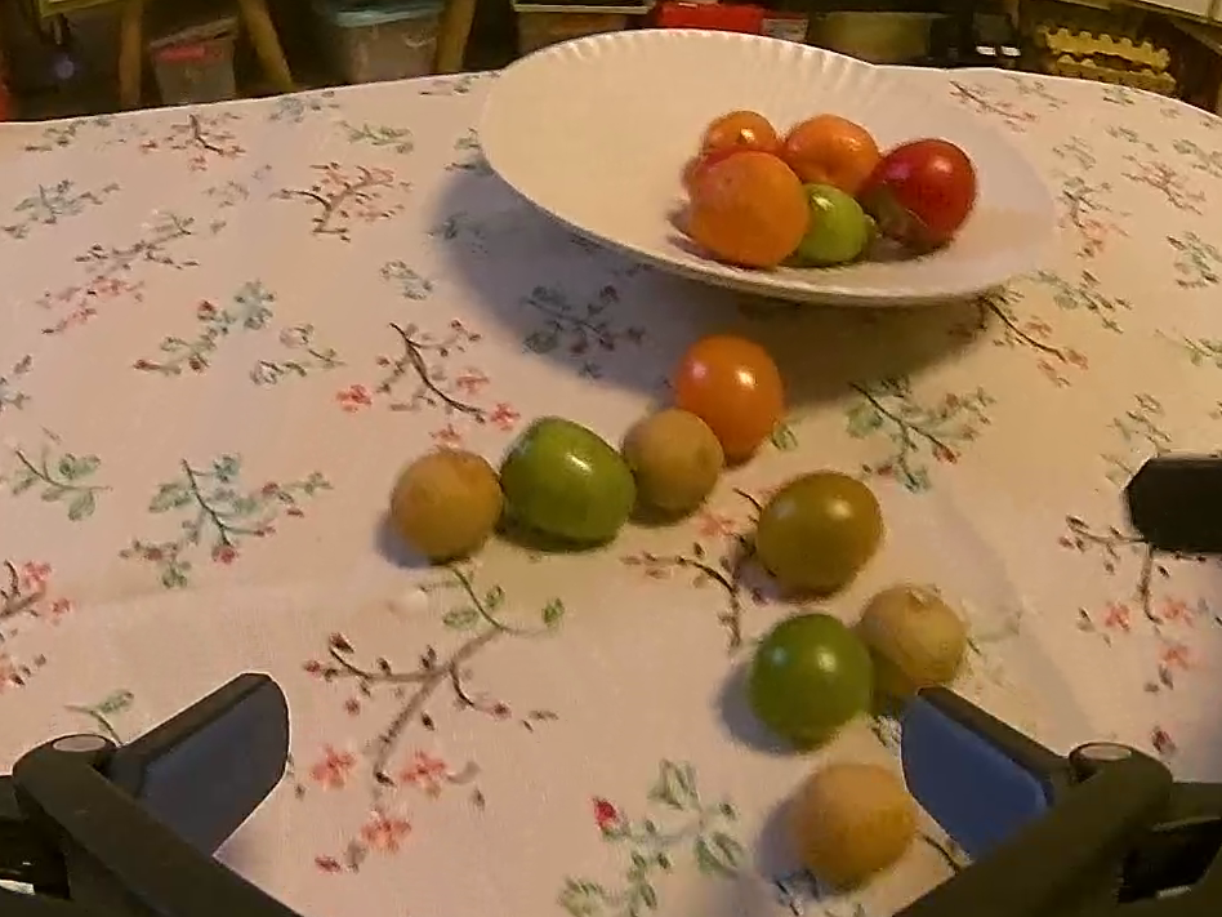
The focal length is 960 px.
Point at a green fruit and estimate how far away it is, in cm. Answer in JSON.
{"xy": [570, 485], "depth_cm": 23.0}
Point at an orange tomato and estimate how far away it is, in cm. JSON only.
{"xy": [727, 381], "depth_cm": 25.5}
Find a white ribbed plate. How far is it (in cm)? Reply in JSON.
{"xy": [598, 124], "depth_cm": 35.6}
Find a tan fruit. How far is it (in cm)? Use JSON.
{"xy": [856, 817], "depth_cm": 17.0}
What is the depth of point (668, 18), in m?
1.175
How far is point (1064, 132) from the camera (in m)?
0.441
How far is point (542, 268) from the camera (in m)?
0.319
